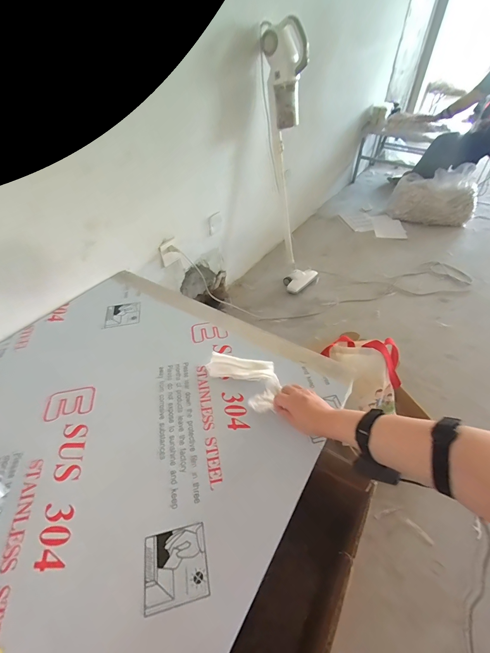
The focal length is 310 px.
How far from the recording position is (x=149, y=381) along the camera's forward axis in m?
0.694

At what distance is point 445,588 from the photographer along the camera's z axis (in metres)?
0.786

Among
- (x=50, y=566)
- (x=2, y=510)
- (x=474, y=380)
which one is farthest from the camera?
(x=474, y=380)

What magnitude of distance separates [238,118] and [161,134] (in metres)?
0.356

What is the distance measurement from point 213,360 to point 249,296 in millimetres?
1016

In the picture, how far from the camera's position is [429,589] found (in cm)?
75.8

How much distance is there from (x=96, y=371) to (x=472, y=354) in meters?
1.469

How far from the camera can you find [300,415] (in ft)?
1.879

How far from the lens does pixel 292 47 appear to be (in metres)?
1.077

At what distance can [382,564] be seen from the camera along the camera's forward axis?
0.807m

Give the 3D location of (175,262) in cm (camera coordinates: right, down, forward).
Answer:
(-27.2, -25.4, 122.1)

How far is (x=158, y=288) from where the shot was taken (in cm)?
94.0

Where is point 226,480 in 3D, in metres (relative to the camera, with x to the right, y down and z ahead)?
(-0.033, 0.271, 0.548)

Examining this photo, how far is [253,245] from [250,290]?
251 mm

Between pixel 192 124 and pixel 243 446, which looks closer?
pixel 243 446

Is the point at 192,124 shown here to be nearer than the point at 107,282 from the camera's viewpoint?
No

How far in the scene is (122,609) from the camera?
0.421 meters

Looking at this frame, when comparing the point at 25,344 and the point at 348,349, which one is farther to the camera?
the point at 348,349

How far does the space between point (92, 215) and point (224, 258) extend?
2.392 ft

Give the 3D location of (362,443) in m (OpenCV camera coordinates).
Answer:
(0.181, 0.180, 0.474)

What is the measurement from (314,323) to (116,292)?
88.2cm

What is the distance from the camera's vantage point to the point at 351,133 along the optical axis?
7.674ft

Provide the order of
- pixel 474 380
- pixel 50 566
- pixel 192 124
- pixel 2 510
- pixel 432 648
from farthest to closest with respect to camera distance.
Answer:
pixel 474 380, pixel 192 124, pixel 432 648, pixel 2 510, pixel 50 566
